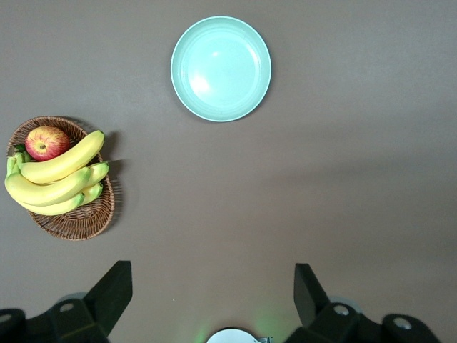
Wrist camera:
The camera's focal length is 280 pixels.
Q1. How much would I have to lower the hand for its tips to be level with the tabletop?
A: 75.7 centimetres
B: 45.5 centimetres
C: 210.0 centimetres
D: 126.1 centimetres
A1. B: 45.5 centimetres

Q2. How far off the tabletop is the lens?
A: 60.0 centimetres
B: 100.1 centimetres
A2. A: 60.0 centimetres

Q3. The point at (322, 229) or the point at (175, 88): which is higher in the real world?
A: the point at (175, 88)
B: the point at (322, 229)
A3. A: the point at (175, 88)

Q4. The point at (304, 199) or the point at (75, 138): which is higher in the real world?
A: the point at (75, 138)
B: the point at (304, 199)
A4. A: the point at (75, 138)

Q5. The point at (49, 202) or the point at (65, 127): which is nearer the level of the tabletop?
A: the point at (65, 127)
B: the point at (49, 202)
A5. A: the point at (65, 127)

